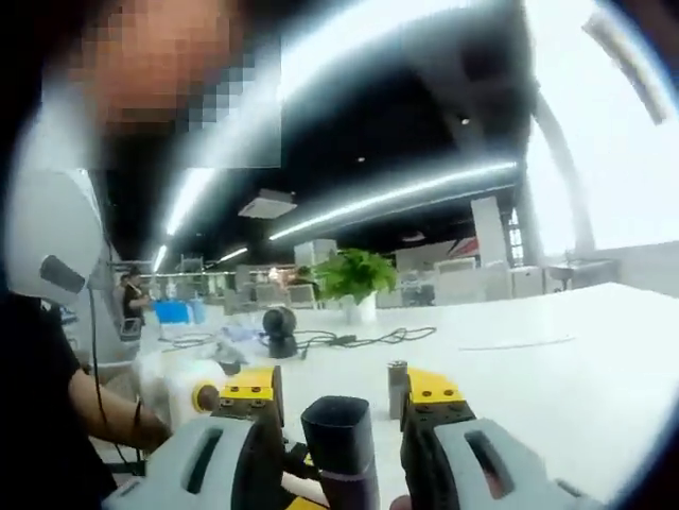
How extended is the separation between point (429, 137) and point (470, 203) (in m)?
2.621

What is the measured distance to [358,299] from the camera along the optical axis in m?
0.898

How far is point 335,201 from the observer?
14.056 feet

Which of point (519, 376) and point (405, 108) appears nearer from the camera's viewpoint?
point (519, 376)

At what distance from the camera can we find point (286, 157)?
2.786 m

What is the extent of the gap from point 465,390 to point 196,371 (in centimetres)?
34.8

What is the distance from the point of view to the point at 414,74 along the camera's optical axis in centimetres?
155.9

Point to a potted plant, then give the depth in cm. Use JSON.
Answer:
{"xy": [357, 278], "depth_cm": 88.1}

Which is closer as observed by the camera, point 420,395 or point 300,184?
point 420,395

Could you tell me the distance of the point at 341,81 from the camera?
1.649 m

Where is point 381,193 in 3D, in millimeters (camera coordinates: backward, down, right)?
(-4070, -1290, 584)

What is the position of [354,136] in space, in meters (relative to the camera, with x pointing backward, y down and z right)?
(-2.546, -1.602, 0.058)

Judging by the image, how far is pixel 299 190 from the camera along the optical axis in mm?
3712

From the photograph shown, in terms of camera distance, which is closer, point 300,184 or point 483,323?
point 483,323

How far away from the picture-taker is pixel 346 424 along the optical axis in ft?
0.263

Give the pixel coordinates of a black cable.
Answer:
(350, 339)

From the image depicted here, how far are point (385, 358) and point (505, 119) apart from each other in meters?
3.302

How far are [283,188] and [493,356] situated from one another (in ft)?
12.511

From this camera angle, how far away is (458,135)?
8.177 ft
